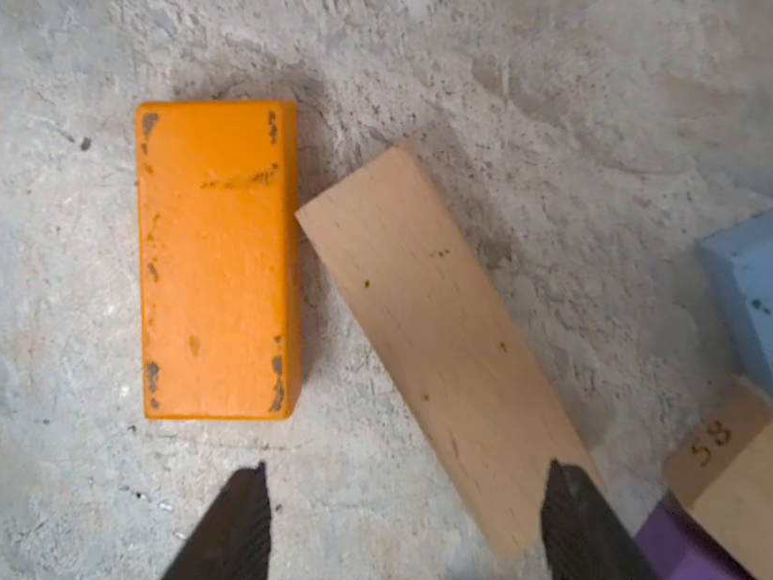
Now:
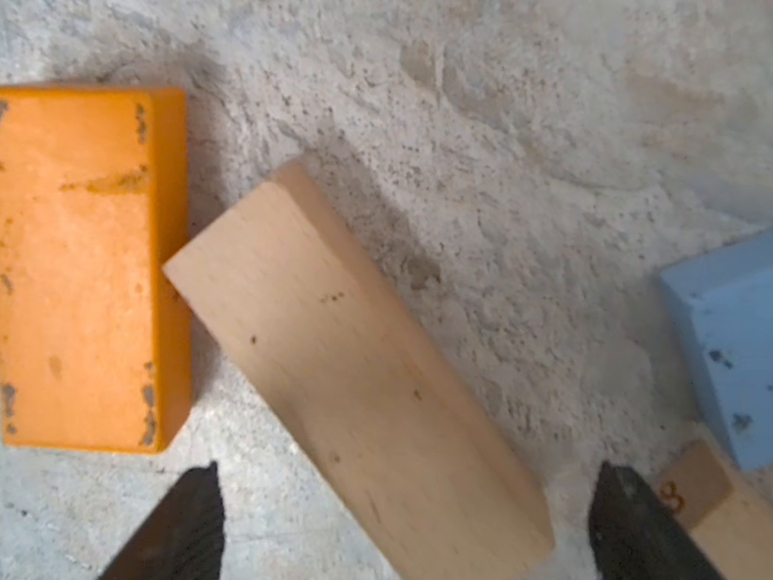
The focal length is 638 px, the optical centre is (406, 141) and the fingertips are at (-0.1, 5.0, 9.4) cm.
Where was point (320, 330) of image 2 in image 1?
[427, 282]
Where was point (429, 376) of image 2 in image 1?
[512, 333]
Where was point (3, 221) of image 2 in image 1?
[151, 217]
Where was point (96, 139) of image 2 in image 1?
[234, 143]
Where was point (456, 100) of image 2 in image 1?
[520, 104]
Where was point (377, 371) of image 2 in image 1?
[471, 322]
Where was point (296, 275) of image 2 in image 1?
[410, 230]
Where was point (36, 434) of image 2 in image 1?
[176, 408]
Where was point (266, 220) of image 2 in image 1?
[390, 180]
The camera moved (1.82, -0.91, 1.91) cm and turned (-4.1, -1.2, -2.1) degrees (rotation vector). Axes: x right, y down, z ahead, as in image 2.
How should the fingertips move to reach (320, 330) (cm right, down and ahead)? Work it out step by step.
In image 1: (427, 282)
Lens distortion: small
Without the rotation = (427, 282) rotated by (4.1, 1.2, 2.1) degrees = (436, 236)
Shift in x = 436 − 320 = 116 px
Pixels from centre = 436 − 406 = 30 px
Depth = (focal length × move right − pixels from centre × move ahead) ÷ shift = (638 × 1.82 − 30 × 1.91) ÷ 116 = (1161.16 − 57.3) ÷ 116 = 1103.86 ÷ 116 = 9.5 cm
Right of the camera ≈ -1.3 cm
Down from the camera ≈ 2.6 cm
Offset = (right, down, depth) − fingertips = (-1.3, 2.6, 9.5) − (-0.1, 5.0, 9.4) = (-1.2, -2.4, 0.1) cm
Between the fingers? no
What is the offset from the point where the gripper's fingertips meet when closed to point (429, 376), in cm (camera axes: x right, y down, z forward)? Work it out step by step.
In image 1: (512, 333)
Lens distortion: small
Without the rotation = (512, 333) rotated by (4.1, 1.2, 2.1) degrees = (517, 289)
Shift in x = 517 − 429 = 88 px
Pixels from centre = 517 − 406 = 111 px
Depth = (focal length × move right − pixels from centre × move ahead) ÷ shift = (638 × 1.82 − 111 × 1.91) ÷ 88 = (1161.16 − 212.01) ÷ 88 = 949.15 ÷ 88 = 10.8 cm
Right of the camera ≈ 0.4 cm
Down from the camera ≈ 3.7 cm
Offset = (right, down, depth) − fingertips = (0.4, 3.7, 10.8) − (-0.1, 5.0, 9.4) = (0.5, -1.3, 1.4) cm
Between the fingers? no
